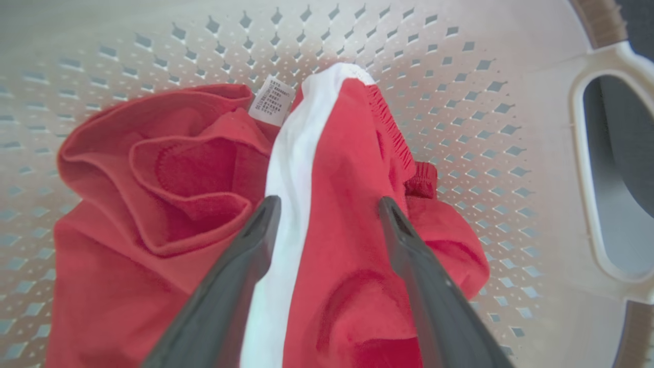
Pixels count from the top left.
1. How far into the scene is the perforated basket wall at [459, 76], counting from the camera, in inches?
It's roughly 5.7 inches from the lens.
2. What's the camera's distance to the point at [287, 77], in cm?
Its depth is about 16.5 centimeters.
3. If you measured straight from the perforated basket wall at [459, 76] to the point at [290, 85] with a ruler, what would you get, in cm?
I'd say 10.8 centimeters.
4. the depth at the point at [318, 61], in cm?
15.9 centimeters, roughly.
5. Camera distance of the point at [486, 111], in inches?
Roughly 5.6 inches.
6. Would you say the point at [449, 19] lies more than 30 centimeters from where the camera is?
no
